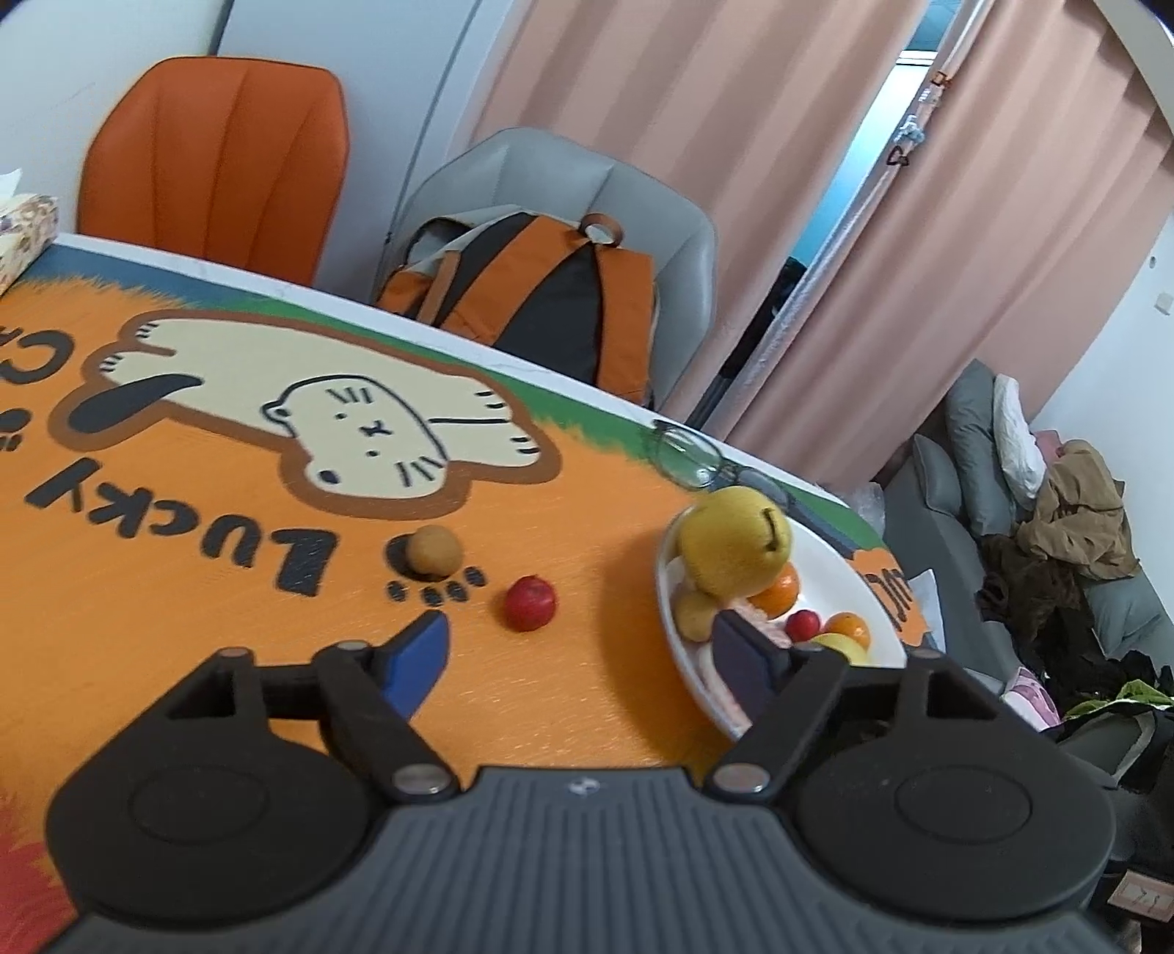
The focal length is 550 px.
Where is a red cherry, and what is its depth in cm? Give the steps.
Pixel: (530, 604)
Endpoints: (501, 610), (557, 597)
Size in pixels = √((557 - 501)² + (610 - 597)²) = 57 px
Actual size ≈ 2.9 cm
Distance = focal length · actual size / size in pixels = 550 · 2.9 / 57 = 28.0 cm
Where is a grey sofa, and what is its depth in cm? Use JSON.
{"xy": [954, 470], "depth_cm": 172.9}
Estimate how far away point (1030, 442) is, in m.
1.554
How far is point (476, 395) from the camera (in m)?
0.396
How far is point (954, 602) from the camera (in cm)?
142.6
